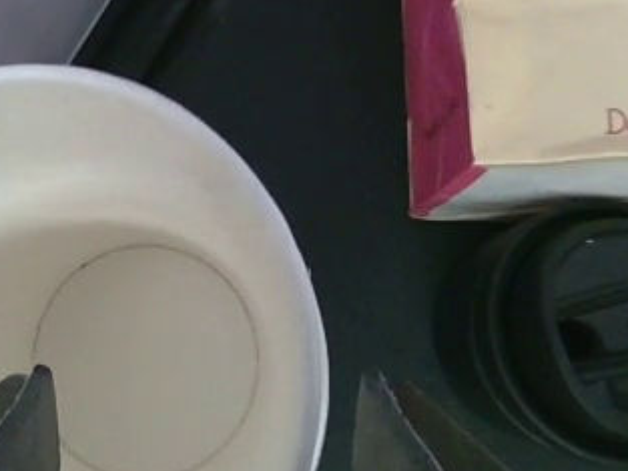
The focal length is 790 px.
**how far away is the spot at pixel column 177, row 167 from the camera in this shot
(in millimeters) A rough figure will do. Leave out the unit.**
130

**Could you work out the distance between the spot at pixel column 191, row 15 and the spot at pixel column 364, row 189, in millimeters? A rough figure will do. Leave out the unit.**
121

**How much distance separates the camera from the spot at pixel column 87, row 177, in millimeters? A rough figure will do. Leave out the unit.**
143

